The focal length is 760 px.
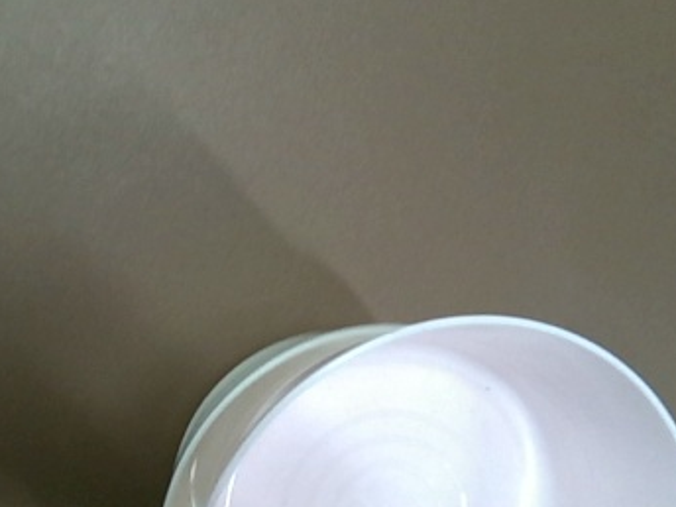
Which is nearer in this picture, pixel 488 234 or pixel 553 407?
pixel 553 407

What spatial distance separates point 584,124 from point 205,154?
123mm

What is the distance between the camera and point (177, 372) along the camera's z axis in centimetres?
22.2

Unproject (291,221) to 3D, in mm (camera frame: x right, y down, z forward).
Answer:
(-14, -9, 228)

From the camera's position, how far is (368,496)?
8.22 inches

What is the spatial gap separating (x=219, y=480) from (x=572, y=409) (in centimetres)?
8.9

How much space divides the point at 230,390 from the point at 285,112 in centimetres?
8.1

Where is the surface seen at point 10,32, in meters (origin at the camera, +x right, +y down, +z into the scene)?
(-0.086, -0.058, 0.195)

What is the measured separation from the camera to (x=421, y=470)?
0.211 meters

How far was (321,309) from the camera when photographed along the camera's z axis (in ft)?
0.769

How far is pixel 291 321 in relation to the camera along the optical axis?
0.761 ft

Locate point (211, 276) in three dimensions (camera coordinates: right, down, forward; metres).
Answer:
(-0.037, 0.007, 0.222)

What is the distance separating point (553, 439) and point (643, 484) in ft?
0.081

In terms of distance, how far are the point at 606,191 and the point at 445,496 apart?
4.58 inches

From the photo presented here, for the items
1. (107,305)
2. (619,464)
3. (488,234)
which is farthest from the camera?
(488,234)

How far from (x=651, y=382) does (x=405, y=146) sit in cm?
12.7

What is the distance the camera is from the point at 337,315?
236 millimetres

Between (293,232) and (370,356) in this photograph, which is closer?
(370,356)

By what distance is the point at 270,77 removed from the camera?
0.723 ft

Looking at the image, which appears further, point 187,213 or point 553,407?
point 187,213

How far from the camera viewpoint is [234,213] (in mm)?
222

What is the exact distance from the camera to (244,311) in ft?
0.743

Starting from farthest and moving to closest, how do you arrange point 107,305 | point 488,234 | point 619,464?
point 488,234 > point 107,305 > point 619,464
